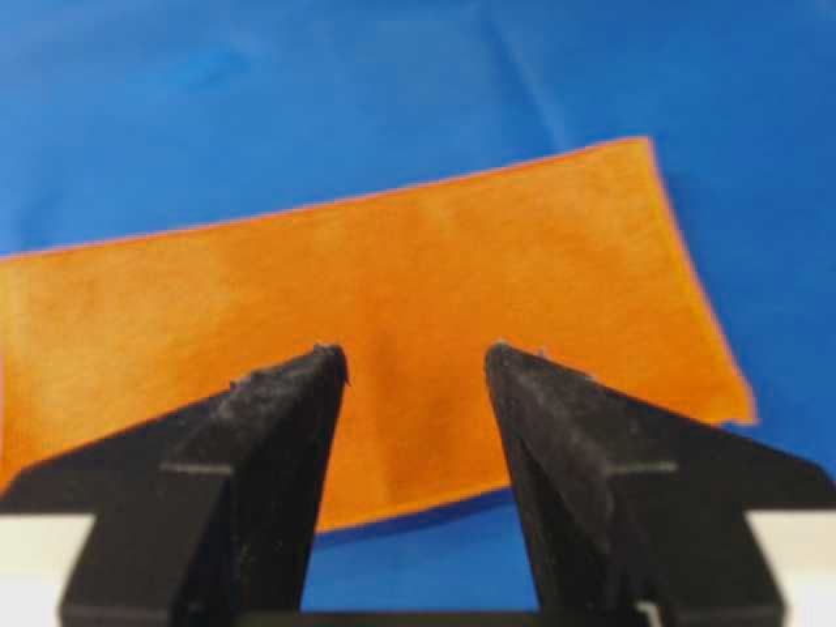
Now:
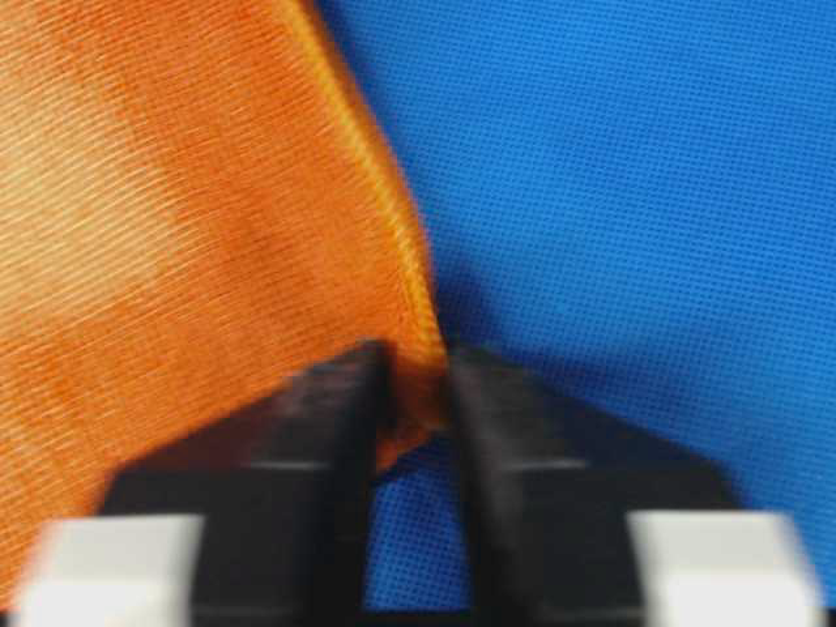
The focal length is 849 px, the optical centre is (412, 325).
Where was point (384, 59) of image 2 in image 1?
[714, 267]
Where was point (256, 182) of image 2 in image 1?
[650, 308]
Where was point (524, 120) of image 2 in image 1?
[785, 310]
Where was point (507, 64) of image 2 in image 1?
[778, 282]
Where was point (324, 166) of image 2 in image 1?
[684, 308]
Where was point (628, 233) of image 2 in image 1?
out of view
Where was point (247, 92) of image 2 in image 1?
[649, 266]
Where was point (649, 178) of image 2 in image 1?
out of view
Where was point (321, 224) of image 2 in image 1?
[681, 334]
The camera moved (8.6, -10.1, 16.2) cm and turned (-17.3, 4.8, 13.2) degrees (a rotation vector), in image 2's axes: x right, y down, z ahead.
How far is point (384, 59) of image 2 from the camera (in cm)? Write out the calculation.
In image 1: (714, 267)
Lens distortion: small
Corrected for the turn = (714, 267) rotated by (17.3, -4.8, -13.2) degrees = (604, -63)
Shift in x = 604 - 384 = 220 px
Pixels from centre = 604 - 412 = 192 px
Depth = (focal length × move right - pixels from centre × move ahead) / shift = (849 × 8.6 - 192 × 16.2) / 220 = (7301.4 - 3110.4) / 220 = 4191 / 220 = 19.1 cm
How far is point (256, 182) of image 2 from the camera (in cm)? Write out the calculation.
In image 1: (650, 308)
Lens distortion: small
Corrected for the turn = (650, 308) rotated by (17.3, -4.8, -13.2) degrees = (546, -3)
Shift in x = 546 - 256 = 290 px
Pixels from centre = 546 - 412 = 134 px
Depth = (focal length × move right - pixels from centre × move ahead) / shift = (849 × 8.6 - 134 × 16.2) / 290 = (7301.4 - 2170.8) / 290 = 5130.6 / 290 = 17.7 cm
